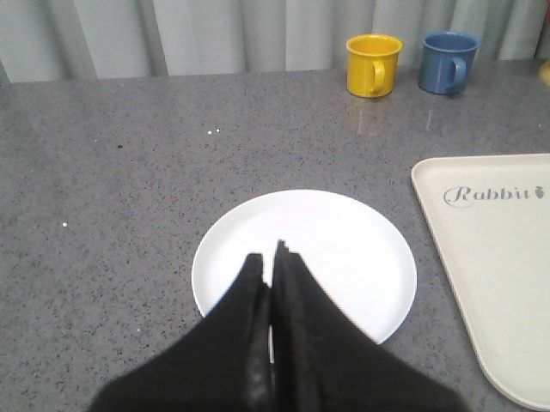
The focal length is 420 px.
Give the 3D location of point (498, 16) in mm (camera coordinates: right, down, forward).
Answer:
(339, -260, 649)

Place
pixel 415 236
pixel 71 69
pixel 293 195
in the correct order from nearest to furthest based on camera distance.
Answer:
1. pixel 415 236
2. pixel 293 195
3. pixel 71 69

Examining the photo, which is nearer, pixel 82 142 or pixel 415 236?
pixel 415 236

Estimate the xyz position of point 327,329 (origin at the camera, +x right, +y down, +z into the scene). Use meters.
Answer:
(0.010, 0.026, 0.078)

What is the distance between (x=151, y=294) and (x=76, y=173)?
223mm

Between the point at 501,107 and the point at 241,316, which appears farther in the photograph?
the point at 501,107

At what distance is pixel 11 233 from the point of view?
429 millimetres

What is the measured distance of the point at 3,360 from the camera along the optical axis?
320mm

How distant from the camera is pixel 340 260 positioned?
38.0 centimetres

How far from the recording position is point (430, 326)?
1.057 feet

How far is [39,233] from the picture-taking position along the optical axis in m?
0.427

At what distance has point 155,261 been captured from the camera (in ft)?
1.277

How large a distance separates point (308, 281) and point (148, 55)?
678 millimetres

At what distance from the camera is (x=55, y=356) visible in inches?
12.61

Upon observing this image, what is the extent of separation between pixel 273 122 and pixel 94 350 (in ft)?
1.161

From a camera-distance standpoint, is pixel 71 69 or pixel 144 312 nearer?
pixel 144 312

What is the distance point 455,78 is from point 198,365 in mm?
599

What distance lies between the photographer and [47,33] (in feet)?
2.191

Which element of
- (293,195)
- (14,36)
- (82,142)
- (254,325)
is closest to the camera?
(254,325)

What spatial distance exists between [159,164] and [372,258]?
0.917 feet

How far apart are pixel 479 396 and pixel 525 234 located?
0.164 meters

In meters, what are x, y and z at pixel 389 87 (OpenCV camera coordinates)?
(0.163, -0.141, 0.603)

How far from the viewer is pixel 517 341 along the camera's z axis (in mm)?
305
